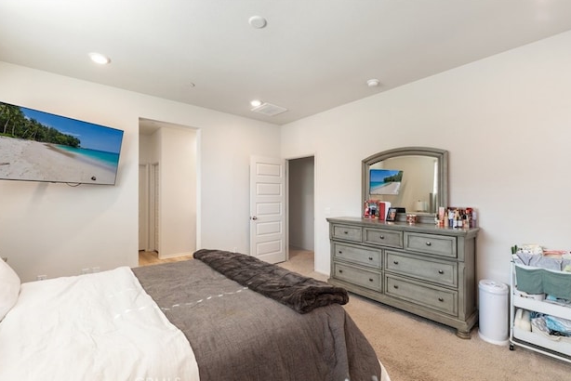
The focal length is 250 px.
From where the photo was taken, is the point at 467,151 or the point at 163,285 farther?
the point at 467,151

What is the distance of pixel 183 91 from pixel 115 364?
3.35 metres

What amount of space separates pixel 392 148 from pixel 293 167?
3.45 m

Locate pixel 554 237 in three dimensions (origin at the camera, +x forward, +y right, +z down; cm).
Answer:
(224, 238, 42)

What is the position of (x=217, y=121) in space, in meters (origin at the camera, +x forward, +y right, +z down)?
(4.30, -1.15, -1.17)

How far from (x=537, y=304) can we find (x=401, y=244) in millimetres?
1122

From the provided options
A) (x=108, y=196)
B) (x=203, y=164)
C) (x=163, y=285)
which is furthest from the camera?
(x=203, y=164)

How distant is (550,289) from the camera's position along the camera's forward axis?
6.62 feet

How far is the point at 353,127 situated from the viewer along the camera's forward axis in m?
3.89

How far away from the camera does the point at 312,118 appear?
179 inches

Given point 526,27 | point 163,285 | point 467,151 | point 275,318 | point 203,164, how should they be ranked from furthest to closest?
point 203,164, point 467,151, point 526,27, point 163,285, point 275,318

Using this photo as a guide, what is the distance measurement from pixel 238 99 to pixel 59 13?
81.8 inches

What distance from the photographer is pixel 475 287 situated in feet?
8.68

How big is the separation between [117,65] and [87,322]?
106 inches

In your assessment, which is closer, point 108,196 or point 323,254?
point 108,196

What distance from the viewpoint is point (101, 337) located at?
107 centimetres

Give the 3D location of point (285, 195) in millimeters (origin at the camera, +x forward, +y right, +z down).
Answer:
(5113, 12, 105)

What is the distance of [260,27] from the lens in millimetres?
2146

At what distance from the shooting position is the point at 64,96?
304cm

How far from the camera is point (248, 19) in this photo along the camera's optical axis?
206 centimetres

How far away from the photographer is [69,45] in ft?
7.95

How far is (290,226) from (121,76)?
15.5 ft

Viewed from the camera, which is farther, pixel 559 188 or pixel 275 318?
pixel 559 188
